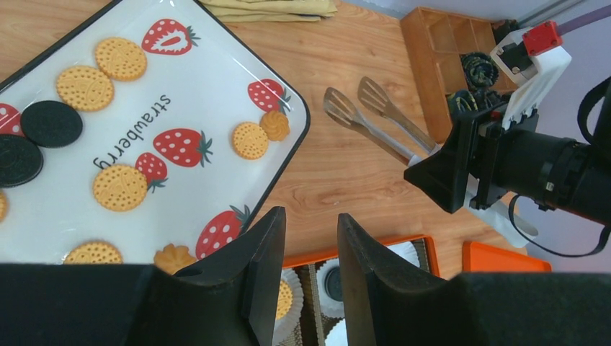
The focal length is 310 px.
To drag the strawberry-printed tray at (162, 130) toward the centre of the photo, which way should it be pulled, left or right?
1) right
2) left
1
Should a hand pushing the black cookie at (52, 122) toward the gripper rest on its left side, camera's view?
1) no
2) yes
2
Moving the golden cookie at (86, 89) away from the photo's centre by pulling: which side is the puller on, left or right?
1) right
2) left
2
